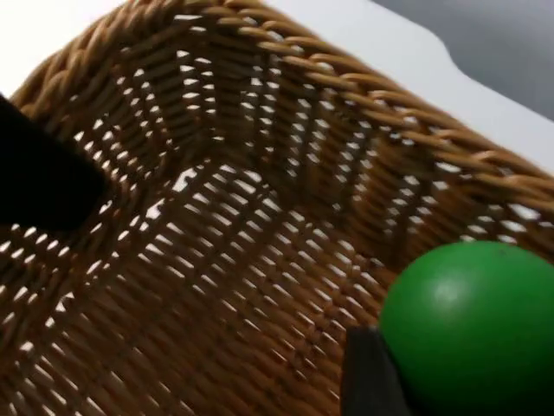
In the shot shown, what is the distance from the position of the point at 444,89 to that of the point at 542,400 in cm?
36.8

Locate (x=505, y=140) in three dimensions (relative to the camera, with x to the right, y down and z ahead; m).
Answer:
(0.176, -0.063, 0.408)

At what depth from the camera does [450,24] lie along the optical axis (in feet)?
1.63

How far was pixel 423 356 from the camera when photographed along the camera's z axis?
0.11m

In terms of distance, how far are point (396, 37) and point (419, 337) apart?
40.6cm

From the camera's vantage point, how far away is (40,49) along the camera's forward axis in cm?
44.8

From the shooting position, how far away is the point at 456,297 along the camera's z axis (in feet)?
0.37

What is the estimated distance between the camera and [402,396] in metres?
0.09

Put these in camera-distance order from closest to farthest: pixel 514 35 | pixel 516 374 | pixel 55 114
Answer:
pixel 516 374 < pixel 55 114 < pixel 514 35

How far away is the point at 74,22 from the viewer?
0.47 metres

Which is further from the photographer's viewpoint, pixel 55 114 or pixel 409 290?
pixel 55 114

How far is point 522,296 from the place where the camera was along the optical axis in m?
0.11

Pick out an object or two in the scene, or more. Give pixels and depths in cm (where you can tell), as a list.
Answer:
- green ball (471, 324): 11.0 cm
- basket floor (190, 295)

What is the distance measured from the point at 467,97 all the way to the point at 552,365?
0.36 meters

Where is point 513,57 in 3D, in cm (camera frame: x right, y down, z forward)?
(20.9, -14.6, 47.0)

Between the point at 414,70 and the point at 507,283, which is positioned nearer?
the point at 507,283

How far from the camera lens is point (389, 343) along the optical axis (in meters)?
0.12

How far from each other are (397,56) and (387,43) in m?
0.02
